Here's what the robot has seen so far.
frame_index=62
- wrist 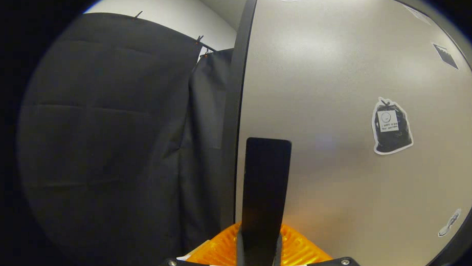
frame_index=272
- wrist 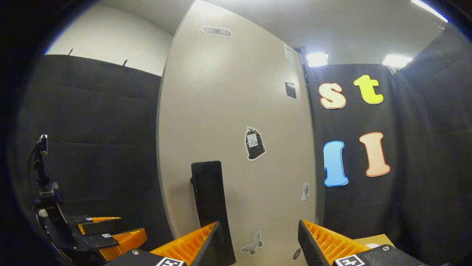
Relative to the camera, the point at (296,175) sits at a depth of 30.2 centimetres.
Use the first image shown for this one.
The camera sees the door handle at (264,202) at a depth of 9.9 centimetres.
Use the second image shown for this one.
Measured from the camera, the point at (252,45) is 28.6 centimetres away.
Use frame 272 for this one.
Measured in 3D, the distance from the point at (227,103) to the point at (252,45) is 17.1 centimetres.
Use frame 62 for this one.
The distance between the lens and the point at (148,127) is 72.3 centimetres.
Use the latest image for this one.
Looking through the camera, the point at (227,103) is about 22.3 centimetres away.
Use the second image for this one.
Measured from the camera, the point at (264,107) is 27.2 centimetres away.
